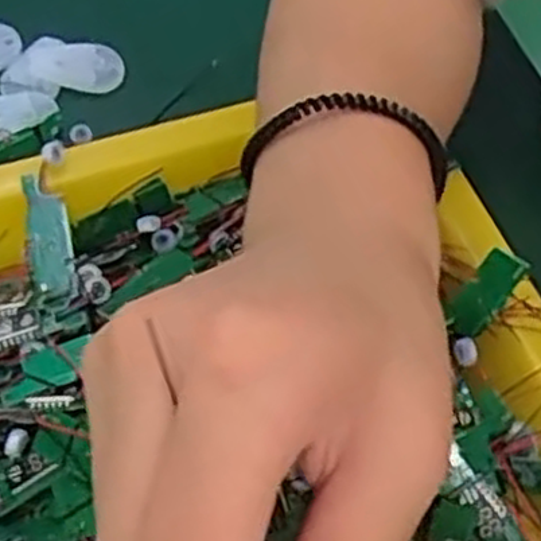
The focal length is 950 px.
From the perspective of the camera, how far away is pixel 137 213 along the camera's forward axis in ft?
1.03

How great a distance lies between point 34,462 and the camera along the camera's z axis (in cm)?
25.5

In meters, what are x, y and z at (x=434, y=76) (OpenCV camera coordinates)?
(0.054, -0.064, 0.314)

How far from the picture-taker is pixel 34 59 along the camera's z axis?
1.208 ft

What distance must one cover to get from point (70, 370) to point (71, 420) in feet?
0.06

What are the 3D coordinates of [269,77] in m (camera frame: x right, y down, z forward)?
(0.000, -0.066, 0.322)

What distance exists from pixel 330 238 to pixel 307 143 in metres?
0.04

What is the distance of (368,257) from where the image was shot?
204 mm

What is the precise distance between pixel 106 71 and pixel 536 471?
21.7 cm

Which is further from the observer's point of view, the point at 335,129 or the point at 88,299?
the point at 88,299

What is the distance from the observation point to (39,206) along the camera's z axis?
302 millimetres

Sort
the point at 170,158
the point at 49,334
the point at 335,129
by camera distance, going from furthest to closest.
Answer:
1. the point at 170,158
2. the point at 49,334
3. the point at 335,129

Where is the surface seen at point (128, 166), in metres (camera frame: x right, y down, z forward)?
(-0.048, -0.035, 0.316)

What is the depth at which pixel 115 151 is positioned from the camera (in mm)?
315

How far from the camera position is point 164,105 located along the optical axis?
0.37 meters

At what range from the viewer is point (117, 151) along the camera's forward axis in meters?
0.32

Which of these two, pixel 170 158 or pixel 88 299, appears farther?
pixel 170 158

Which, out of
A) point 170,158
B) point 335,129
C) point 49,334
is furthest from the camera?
point 170,158

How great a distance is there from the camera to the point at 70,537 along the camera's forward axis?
9.52 inches

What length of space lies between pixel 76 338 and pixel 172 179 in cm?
7.4

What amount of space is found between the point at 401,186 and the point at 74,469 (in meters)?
0.11

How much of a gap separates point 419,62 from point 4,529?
193 millimetres
